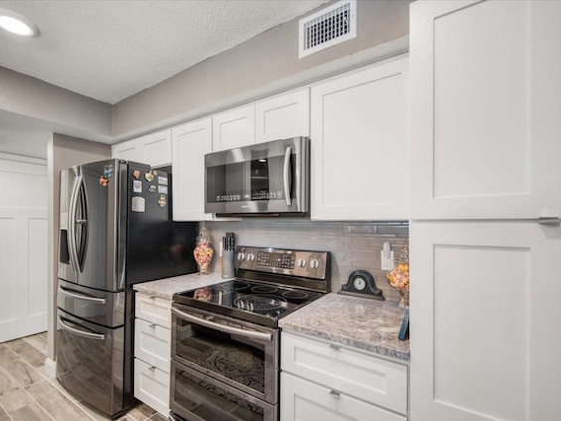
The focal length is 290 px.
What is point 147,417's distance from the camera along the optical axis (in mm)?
2007

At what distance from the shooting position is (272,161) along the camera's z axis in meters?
1.74

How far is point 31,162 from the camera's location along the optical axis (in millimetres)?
3494

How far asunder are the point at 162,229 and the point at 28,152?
2.37 m

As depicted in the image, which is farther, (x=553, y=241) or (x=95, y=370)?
(x=95, y=370)

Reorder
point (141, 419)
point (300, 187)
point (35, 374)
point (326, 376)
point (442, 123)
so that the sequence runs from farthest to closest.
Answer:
point (35, 374) → point (141, 419) → point (300, 187) → point (326, 376) → point (442, 123)

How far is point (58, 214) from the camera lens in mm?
2552

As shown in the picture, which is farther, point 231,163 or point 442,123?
point 231,163

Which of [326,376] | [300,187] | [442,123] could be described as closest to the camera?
[442,123]

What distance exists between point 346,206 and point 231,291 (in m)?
0.95

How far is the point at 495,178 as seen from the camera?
0.95 meters

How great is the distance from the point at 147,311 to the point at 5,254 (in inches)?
99.8

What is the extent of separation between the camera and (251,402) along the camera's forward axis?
57.3 inches

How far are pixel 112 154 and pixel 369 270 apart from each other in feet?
8.96

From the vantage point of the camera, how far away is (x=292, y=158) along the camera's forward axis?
1.66m

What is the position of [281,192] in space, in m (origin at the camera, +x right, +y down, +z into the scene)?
(0.00, -0.10, 1.70)

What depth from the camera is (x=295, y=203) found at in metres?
1.65

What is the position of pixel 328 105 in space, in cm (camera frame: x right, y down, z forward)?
(26, -58, 162)

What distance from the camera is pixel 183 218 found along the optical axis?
7.56 feet

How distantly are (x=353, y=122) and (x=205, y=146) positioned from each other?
1121mm

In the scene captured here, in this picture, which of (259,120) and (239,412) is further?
(259,120)

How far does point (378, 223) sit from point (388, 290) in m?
0.40

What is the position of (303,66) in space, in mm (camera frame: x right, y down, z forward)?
(123, -795, 1624)
